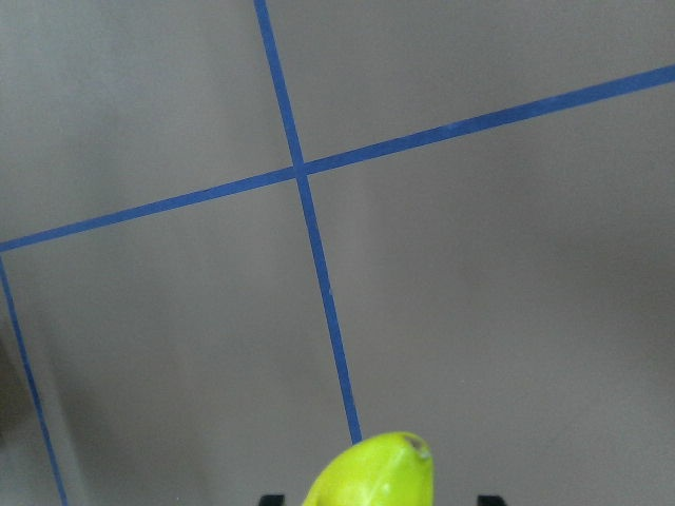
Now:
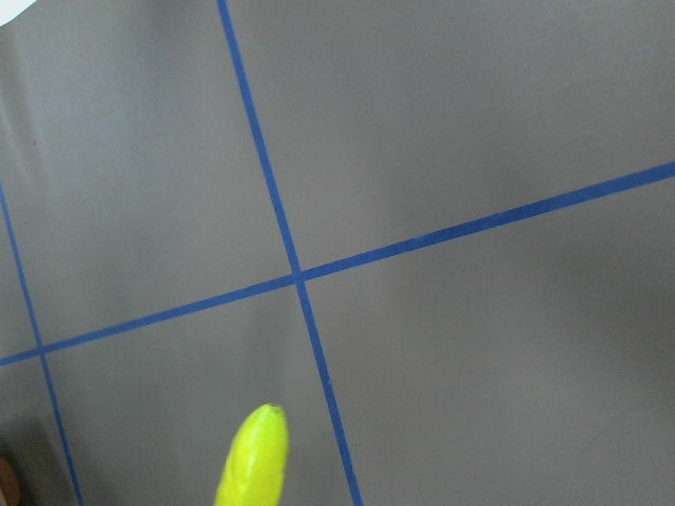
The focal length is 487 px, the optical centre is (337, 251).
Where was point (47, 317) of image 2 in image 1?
[5, 210]
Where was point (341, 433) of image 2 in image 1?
[337, 347]
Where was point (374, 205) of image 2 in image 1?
[399, 84]
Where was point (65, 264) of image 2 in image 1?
[26, 148]
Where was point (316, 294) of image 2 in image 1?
[320, 190]
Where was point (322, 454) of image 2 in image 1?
[314, 370]
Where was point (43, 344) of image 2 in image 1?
[2, 241]
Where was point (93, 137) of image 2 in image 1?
out of view
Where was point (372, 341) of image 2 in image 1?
[383, 245]
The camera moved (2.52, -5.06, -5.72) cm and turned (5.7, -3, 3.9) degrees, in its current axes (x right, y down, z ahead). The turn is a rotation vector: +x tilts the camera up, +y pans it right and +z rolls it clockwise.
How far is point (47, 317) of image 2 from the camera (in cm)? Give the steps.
Same point in image 1: (5, 210)
Lens distortion: small
With the camera's turn undone = (5, 210) rotated by (-5.7, 3, -3.9) degrees = (41, 280)
Parallax in y = 280 - 317 = -37 px
Pixels from centre = 280 - 251 = 29 px
Depth = (focal length * move down - pixels from centre * move ahead) / parallax = (487 * (-5.06) - 29 * (-5.72)) / (-37) = (-2464.22 - (-165.88)) / (-37) = -2298.34 / (-37) = 62.1 cm
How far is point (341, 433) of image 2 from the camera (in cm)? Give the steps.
Same point in image 1: (337, 347)
Lens distortion: small
With the camera's turn undone = (337, 347) rotated by (-5.7, 3, -3.9) degrees = (371, 398)
Parallax in y = 398 - 433 = -35 px
Pixels from centre = 398 - 251 = 147 px
Depth = (focal length * move down - pixels from centre * move ahead) / parallax = (487 * (-5.06) - 147 * (-5.72)) / (-35) = (-2464.22 - (-840.84)) / (-35) = -1623.38 / (-35) = 46.4 cm
